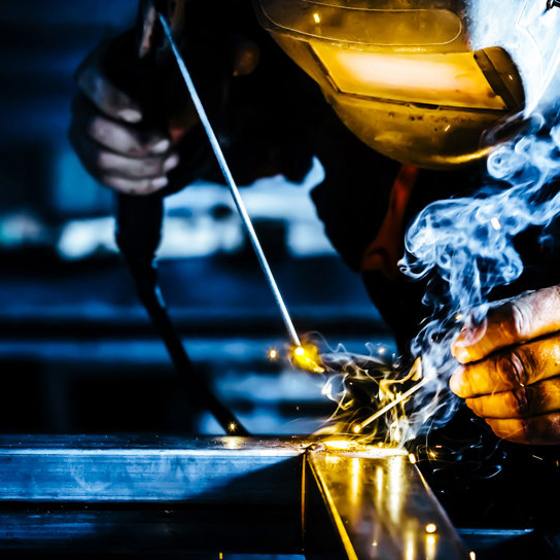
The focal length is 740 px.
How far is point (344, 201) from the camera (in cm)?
73.2
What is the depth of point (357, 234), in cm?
73.3
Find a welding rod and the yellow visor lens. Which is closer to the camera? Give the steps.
Welding rod: pixel (232, 185), depth: about 50.3 cm
Yellow visor lens: pixel (411, 77), depth: about 42.7 cm
Depths: 42.7 < 50.3
Closer: yellow visor lens
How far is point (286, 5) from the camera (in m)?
0.406
